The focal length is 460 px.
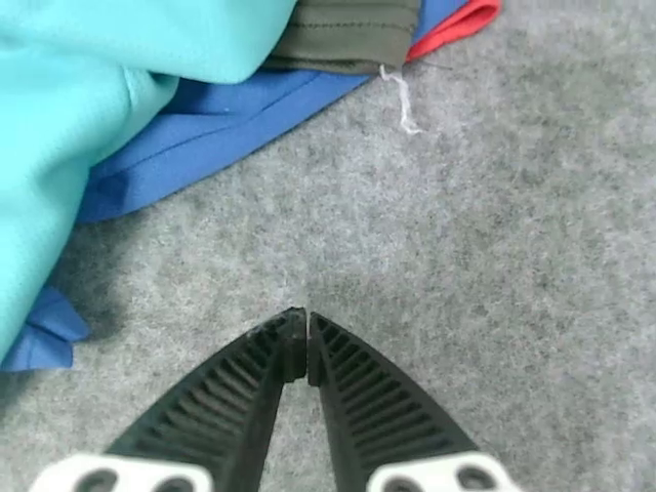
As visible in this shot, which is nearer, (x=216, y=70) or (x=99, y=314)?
(x=216, y=70)

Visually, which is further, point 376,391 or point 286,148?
point 286,148

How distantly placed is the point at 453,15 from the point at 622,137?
63 millimetres

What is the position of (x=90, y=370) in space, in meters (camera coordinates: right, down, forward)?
(-0.072, 0.036, 0.135)

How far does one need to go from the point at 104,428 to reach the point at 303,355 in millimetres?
67

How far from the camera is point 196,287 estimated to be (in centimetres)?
13.7

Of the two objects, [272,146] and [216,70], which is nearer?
[216,70]

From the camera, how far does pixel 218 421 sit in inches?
3.30

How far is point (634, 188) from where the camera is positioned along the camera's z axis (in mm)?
139

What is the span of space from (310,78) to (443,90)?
0.134ft

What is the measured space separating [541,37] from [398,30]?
47 millimetres

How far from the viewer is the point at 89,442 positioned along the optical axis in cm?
13.4

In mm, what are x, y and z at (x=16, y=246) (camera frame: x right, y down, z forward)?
(-75, 0, 107)

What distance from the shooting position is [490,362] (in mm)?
135

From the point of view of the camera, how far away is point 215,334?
0.447ft

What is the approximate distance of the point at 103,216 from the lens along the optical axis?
0.136 metres

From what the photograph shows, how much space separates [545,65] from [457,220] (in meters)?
0.056

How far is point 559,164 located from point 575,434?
0.259 ft

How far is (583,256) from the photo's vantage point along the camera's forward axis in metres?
0.138

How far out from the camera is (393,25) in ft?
0.435

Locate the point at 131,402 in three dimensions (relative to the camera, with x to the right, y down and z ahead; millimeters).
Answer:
(-60, 45, 135)
